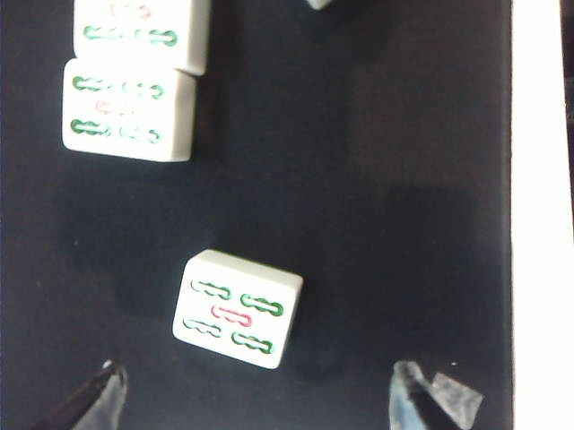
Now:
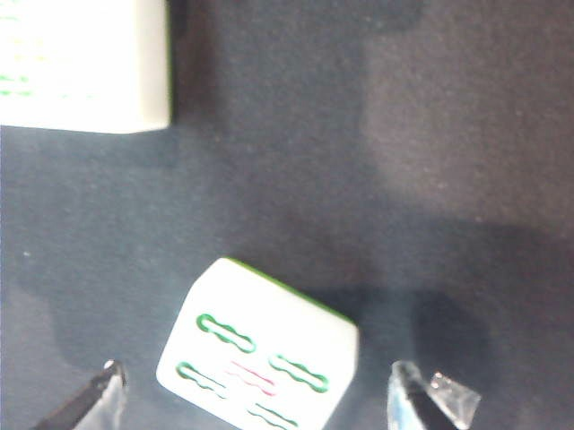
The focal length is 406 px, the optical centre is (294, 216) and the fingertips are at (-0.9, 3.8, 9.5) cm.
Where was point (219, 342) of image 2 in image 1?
[208, 296]
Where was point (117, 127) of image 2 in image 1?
[154, 158]
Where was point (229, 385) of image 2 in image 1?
[219, 326]
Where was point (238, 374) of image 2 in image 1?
[223, 316]
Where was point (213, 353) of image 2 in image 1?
[205, 305]
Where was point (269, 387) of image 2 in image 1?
[245, 320]
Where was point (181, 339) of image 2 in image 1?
[185, 302]
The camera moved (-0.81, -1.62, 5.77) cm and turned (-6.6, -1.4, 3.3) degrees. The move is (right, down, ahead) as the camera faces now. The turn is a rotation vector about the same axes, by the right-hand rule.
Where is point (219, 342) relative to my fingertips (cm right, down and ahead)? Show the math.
Match in image 1: (208, 296)
Lens distortion: small
Without the rotation = (208, 296) rotated by (6.6, 1.4, -3.3) degrees = (223, 252)
Shift in y = 252 - 342 = -90 px
Pixels from centre = 252 - 216 = 36 px
Depth = (focal length * move down - pixels from centre * move ahead) / shift = (406 * (-1.62) - 36 * 5.77) / (-90) = (-657.72 - 207.72) / (-90) = -865.44 / (-90) = 9.6 cm
Right of the camera = (x - centre x) * depth / focal length = (219 - 294) * 9.6 / 406 = -1.8 cm
Down from the camera = (y - centre y) * depth / focal length = (342 - 216) * 9.6 / 406 = 3.0 cm
From the fingertips = (right, down, depth) - fingertips = (-1.8, 3.0, 9.6) - (-0.9, 3.8, 9.5) = (-0.9, -0.8, 0.1) cm
Between the fingers? yes
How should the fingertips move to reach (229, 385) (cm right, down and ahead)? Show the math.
Match in image 1: (219, 326)
Lens distortion: small
Without the rotation = (219, 326) rotated by (6.6, 1.4, -3.3) degrees = (236, 280)
Shift in y = 280 - 385 = -105 px
Pixels from centre = 280 - 216 = 64 px
Depth = (focal length * move down - pixels from centre * move ahead) / shift = (406 * (-1.62) - 64 * 5.77) / (-105) = (-657.72 - 369.28) / (-105) = -1027 / (-105) = 9.8 cm
Right of the camera = (x - centre x) * depth / focal length = (229 - 294) * 9.8 / 406 = -1.6 cm
Down from the camera = (y - centre y) * depth / focal length = (385 - 216) * 9.8 / 406 = 4.1 cm
From the fingertips = (right, down, depth) - fingertips = (-1.6, 4.1, 9.8) - (-0.9, 3.8, 9.5) = (-0.7, 0.3, 0.3) cm
Between the fingers? yes
